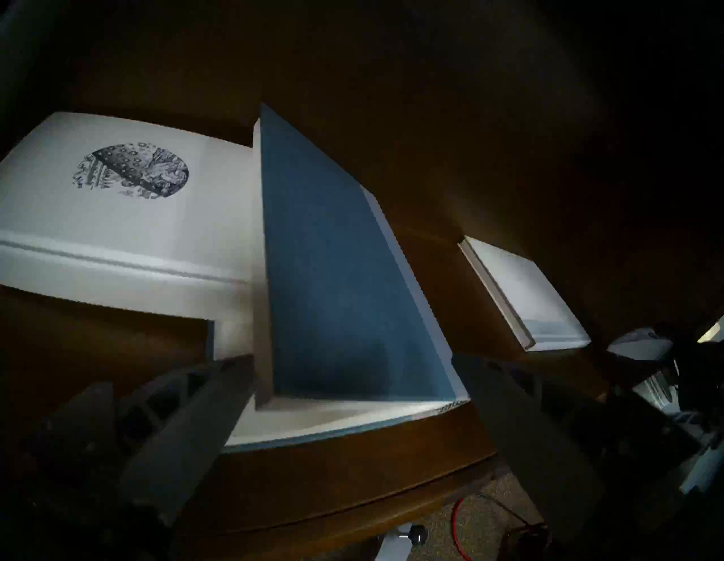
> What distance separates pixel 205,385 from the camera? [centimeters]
The camera is 7.6cm from pixel 205,385.
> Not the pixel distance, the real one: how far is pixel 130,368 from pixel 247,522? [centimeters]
Somewhere around 9.3cm.
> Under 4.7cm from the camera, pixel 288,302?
no
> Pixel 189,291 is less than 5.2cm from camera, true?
no
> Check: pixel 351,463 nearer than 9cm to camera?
no
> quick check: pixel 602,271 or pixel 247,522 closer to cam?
Pixel 247,522 sits closer.
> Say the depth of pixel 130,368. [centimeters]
The camera is 12.0cm from pixel 130,368.
